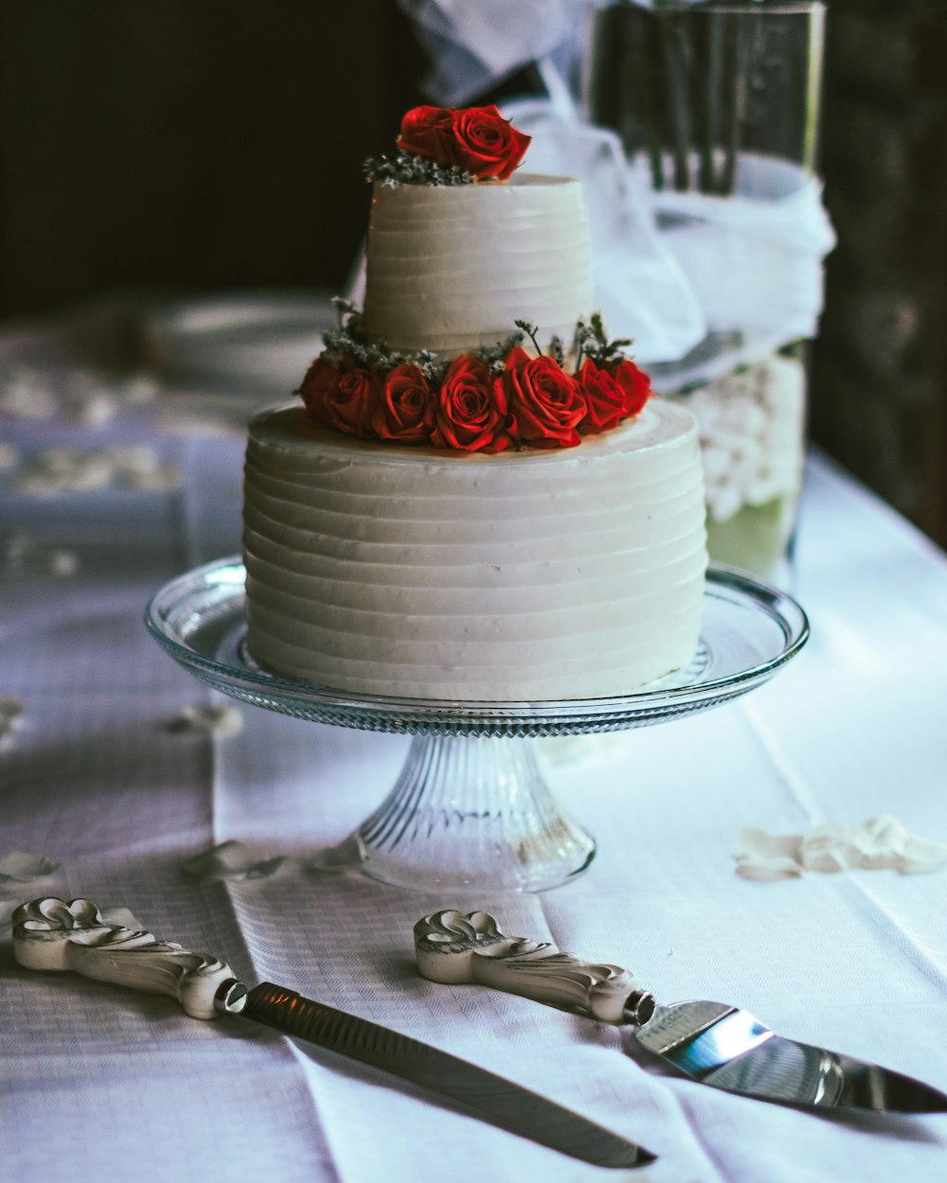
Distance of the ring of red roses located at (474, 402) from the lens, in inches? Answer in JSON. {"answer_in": 39.0}
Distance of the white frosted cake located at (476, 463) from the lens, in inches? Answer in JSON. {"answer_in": 38.4}
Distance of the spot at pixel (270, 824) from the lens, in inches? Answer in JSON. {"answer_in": 44.9}
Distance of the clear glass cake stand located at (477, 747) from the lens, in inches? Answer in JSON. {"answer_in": 43.3}
